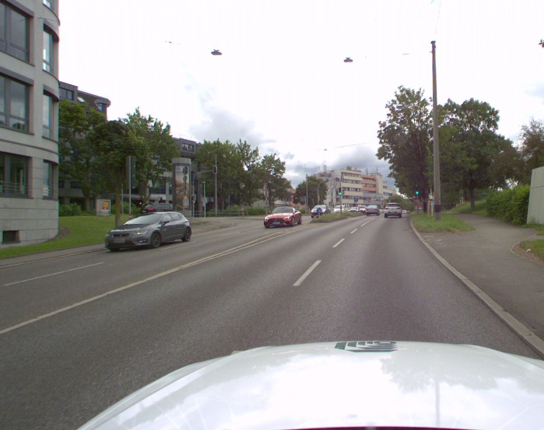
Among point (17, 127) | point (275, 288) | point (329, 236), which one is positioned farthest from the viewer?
point (17, 127)

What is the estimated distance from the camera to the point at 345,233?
18.1 m

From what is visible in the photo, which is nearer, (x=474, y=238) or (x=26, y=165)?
(x=474, y=238)

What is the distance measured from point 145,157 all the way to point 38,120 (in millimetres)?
5009

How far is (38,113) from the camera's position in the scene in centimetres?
2192

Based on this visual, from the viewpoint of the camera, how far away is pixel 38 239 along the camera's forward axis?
2187cm

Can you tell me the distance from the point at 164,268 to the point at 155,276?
103 cm

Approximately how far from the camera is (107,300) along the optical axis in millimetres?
6754

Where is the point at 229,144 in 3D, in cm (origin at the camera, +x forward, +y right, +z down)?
(7089, -695, -1255)

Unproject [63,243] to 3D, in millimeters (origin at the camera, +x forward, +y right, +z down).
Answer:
(20345, -9252, 1231)

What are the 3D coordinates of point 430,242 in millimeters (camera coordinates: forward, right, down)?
(12815, 5806, 1027)

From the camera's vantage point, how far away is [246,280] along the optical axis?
7617mm

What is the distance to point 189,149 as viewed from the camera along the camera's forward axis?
2818 inches

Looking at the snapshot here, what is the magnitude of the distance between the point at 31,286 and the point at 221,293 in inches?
169

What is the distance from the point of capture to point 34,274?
36.1 feet

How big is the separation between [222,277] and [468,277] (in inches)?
195

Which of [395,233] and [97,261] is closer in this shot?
[97,261]

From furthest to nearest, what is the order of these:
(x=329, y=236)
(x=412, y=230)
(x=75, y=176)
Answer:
(x=75, y=176)
(x=412, y=230)
(x=329, y=236)

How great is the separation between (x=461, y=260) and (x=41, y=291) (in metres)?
8.72

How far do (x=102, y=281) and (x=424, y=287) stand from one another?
21.1ft

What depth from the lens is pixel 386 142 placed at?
34.3 meters

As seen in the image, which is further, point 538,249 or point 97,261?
point 97,261

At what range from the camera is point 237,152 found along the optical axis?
74562 mm
